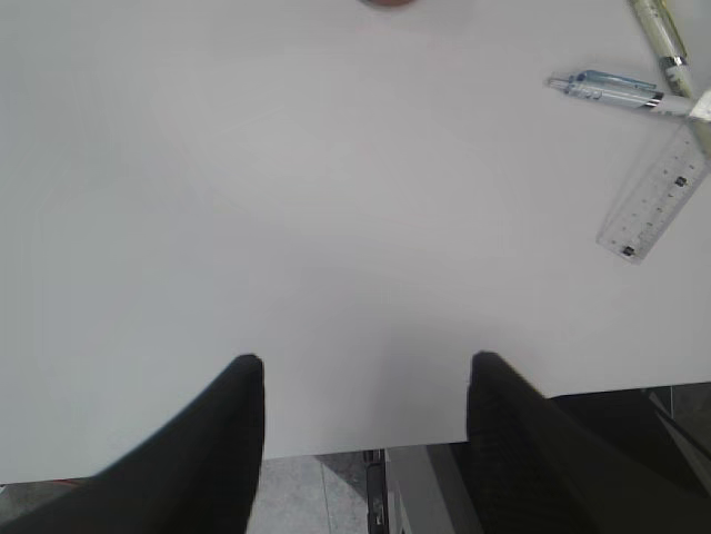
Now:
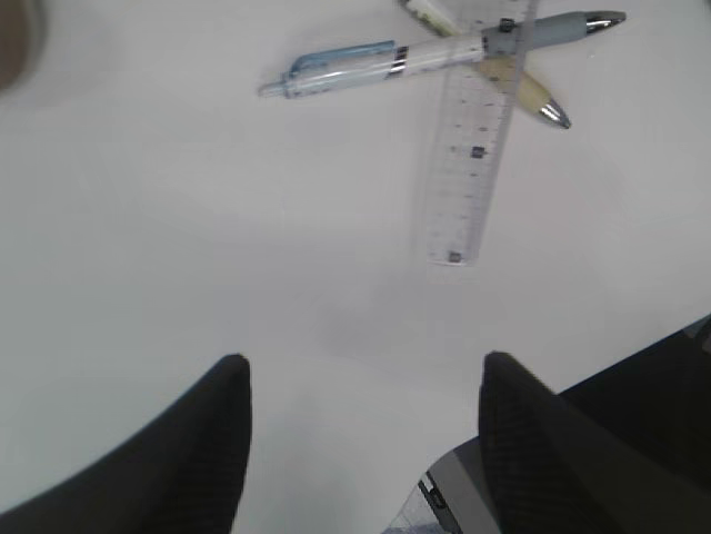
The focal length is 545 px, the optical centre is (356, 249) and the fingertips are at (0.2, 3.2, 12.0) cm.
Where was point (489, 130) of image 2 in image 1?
[695, 169]
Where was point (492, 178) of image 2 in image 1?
[682, 203]
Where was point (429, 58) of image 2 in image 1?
[674, 106]
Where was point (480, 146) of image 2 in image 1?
[684, 177]
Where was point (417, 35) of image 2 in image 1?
[664, 90]
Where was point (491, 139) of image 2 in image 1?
[693, 175]
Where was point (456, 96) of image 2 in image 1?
[683, 137]
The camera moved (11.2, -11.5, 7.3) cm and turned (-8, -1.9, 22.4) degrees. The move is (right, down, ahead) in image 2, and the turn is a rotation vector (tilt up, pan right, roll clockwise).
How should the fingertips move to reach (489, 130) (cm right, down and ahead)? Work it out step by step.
Match in image 1: (695, 169)
Lens distortion: small
With the camera's turn undone = (695, 169) rotated by (8, 1.9, -22.4) degrees = (662, -49)
Shift in y = -49 - 130 = -179 px
Pixels from centre = -49 - 249 = -298 px
Depth = (focal length · move down - pixels from centre · move ahead) / shift = (545 · (-11.5) - (-298) · 7.3) / (-179) = (-6267.5 - (-2175.4)) / (-179) = -4092.1 / (-179) = 22.9 cm
Right of the camera = (x - centre x) · depth / focal length = (489 - 356) · 22.9 / 545 = 5.6 cm
Down from the camera = (y - centre y) · depth / focal length = (130 - 249) · 22.9 / 545 = -5.0 cm
Offset = (right, down, depth) - fingertips = (5.6, -5.0, 22.9) - (0.2, 3.2, 12.0) = (5.4, -8.2, 10.9) cm
Would closing now pinch that exact spot? no
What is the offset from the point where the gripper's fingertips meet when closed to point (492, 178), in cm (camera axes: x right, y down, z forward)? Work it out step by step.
Match in image 1: (682, 203)
Lens distortion: small
With the camera's turn undone = (682, 203) rotated by (8, 1.9, -22.4) degrees = (660, -8)
Shift in y = -8 - 178 = -186 px
Pixels from centre = -8 - 249 = -257 px
Depth = (focal length · move down - pixels from centre · move ahead) / shift = (545 · (-11.5) - (-257) · 7.3) / (-186) = (-6267.5 - (-1876.1)) / (-186) = -4391.4 / (-186) = 23.6 cm
Right of the camera = (x - centre x) · depth / focal length = (492 - 356) · 23.6 / 545 = 5.9 cm
Down from the camera = (y - centre y) · depth / focal length = (178 - 249) · 23.6 / 545 = -3.1 cm
Offset = (right, down, depth) - fingertips = (5.9, -3.1, 23.6) - (0.2, 3.2, 12.0) = (5.7, -6.3, 11.6) cm
Would closing now pinch that exact spot? no
